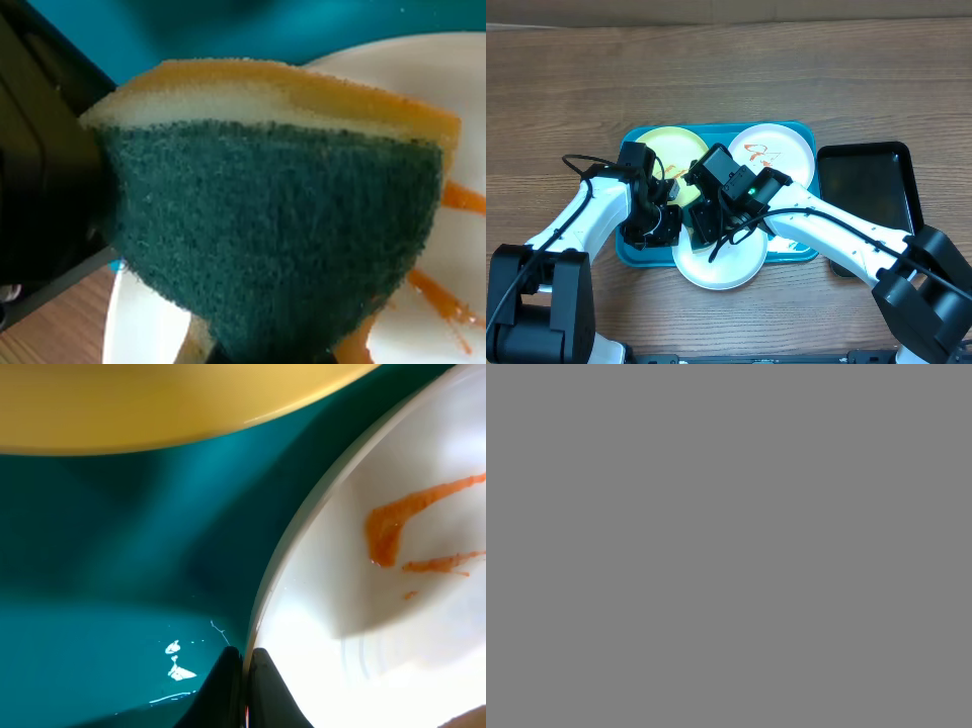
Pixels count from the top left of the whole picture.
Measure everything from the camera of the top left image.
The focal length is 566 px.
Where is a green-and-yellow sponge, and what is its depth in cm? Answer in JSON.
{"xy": [275, 222], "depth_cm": 7.6}
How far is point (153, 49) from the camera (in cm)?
18.6
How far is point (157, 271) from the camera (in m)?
0.083
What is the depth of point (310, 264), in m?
0.078
